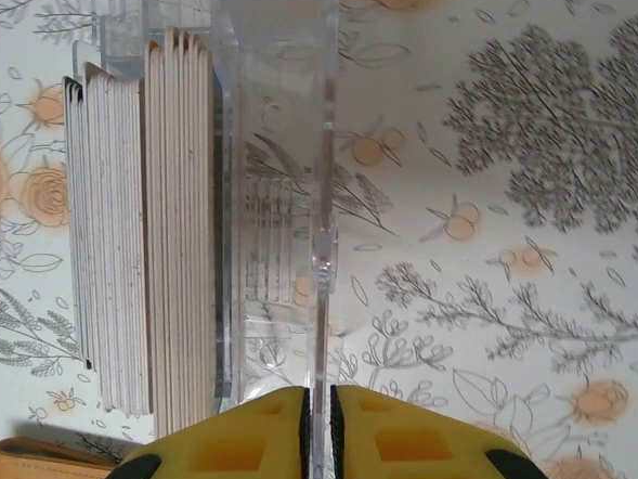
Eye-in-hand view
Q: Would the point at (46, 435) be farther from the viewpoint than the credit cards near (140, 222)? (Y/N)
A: Y
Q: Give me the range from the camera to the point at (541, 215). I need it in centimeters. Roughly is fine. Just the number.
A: 17
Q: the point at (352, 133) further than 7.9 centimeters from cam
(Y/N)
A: Y
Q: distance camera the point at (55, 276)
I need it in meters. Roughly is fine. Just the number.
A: 0.19
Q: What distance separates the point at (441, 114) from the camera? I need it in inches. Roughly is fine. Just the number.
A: 6
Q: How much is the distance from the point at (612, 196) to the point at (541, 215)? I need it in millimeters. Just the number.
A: 27
